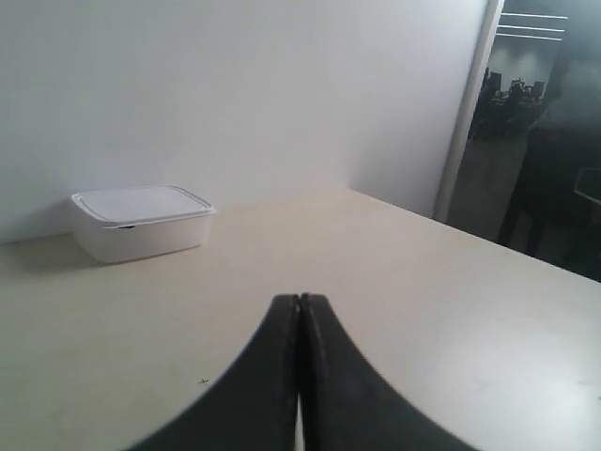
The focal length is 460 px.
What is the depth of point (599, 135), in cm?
184.6
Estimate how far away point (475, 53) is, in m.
1.397
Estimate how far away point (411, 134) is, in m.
1.314
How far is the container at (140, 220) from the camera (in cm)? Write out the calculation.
Actual size: about 19.6 cm
Edges: (71, 229), (210, 218)
Apparent size = sqrt((210 - 71)^2 + (229 - 218)^2) = 139 px
Distance = focal length * actual size / apparent size = 460 * 19.6 / 139 = 64.9 cm
